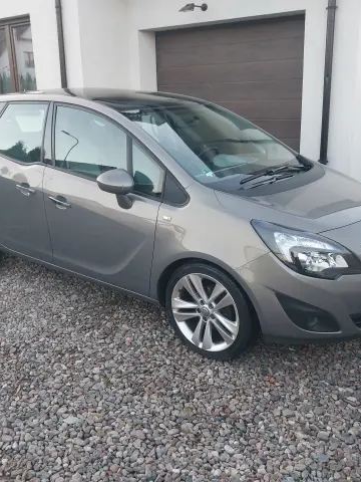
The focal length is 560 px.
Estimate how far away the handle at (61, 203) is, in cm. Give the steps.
Edges: (51, 195), (66, 208)
Actual size ≈ 14.1 cm
Size in the image = √((66 − 51)² + (208 − 195)²) = 20 px
Distance = focal length × actual size ÷ size in the image = 560 × 14.1 ÷ 20 = 394.8 cm
